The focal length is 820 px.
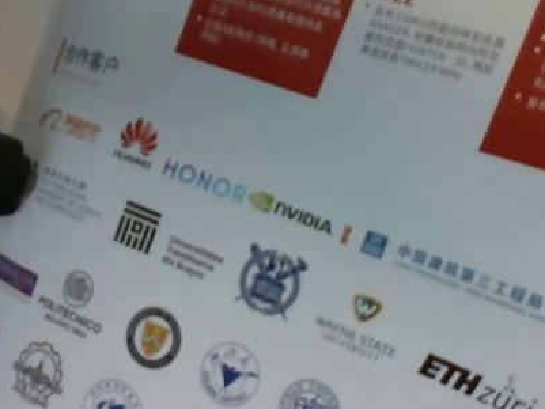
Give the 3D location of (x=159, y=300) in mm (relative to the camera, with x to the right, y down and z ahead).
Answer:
(-32, 28, 235)

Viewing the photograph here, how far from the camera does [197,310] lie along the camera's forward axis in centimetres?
23.0

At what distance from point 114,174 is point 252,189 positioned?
0.151 ft

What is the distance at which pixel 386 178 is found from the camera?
0.213 m

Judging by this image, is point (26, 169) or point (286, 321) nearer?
point (286, 321)

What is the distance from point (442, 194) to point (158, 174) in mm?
84

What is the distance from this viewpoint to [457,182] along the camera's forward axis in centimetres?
20.6

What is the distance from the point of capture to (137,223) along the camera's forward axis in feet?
0.794

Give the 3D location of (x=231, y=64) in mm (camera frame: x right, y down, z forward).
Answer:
(-12, -40, 237)

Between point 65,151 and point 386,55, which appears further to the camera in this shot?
point 65,151

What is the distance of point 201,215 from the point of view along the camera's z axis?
233mm

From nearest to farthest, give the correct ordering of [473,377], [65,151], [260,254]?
[473,377] < [260,254] < [65,151]

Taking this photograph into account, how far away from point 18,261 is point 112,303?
0.039 metres

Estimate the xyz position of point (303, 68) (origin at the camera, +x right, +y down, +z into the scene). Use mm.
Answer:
(9, -37, 228)

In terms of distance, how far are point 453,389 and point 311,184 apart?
0.213ft

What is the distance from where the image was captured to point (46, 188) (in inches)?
10.22

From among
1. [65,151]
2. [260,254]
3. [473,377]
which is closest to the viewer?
[473,377]

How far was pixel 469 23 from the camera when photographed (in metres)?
0.211

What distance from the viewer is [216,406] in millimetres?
223

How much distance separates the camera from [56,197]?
0.257 metres

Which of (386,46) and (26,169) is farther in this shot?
(26,169)

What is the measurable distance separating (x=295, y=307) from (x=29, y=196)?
99mm
